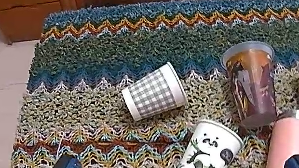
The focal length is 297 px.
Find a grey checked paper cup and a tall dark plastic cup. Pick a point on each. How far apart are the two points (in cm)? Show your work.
Grey checked paper cup: pixel (154, 91), depth ≈ 42.8 cm
Tall dark plastic cup: pixel (250, 90), depth ≈ 42.5 cm
Offset in the image plane ≈ 14.0 cm
Depth offset = 42.8 − 42.5 = 0.3 cm
Total distance = √(offset in the image plane² + depth offset²) = √(14.0² + 0.3²) = 14.0 cm
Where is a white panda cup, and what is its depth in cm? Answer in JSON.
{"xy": [208, 156], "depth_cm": 36.4}
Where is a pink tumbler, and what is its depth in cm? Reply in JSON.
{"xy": [290, 147], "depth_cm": 36.9}
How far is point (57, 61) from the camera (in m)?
0.544
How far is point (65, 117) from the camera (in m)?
0.470
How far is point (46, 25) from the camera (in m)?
0.612
